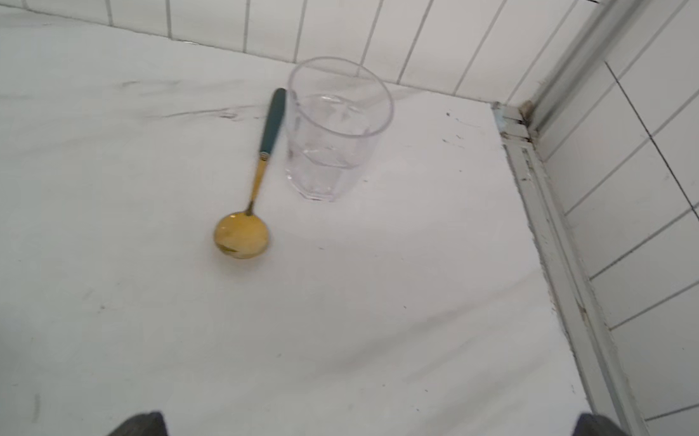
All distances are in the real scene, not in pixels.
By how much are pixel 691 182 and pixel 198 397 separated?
453 millimetres

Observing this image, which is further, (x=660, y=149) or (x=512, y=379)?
(x=660, y=149)

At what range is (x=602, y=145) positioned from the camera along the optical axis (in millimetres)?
473

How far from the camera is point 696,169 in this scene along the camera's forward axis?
0.38 meters

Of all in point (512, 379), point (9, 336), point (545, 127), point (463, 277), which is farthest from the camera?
point (545, 127)

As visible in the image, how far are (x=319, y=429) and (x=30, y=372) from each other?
6.71 inches

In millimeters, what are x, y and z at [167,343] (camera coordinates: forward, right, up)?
(287, -116, -75)

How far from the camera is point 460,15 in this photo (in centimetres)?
44.4

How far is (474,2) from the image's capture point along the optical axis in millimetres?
432

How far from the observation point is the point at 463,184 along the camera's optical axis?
0.44 metres

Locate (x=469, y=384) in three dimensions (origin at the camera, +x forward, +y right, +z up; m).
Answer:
(0.323, 0.092, -0.117)

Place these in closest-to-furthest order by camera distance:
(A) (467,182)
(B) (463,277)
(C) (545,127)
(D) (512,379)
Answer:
(D) (512,379) → (B) (463,277) → (A) (467,182) → (C) (545,127)

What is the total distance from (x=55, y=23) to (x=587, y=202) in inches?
23.21

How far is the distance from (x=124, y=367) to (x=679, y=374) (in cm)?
45.0

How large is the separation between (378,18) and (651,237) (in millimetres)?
354

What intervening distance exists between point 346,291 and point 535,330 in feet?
0.55

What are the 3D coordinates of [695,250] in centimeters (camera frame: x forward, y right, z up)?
(37.7, 32.1, -2.8)

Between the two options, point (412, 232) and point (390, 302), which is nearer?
point (390, 302)

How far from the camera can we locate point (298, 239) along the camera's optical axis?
1.168 feet

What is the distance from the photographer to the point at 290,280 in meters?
0.33

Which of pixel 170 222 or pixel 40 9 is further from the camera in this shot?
pixel 40 9

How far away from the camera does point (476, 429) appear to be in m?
0.31

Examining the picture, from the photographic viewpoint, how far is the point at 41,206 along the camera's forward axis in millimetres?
319
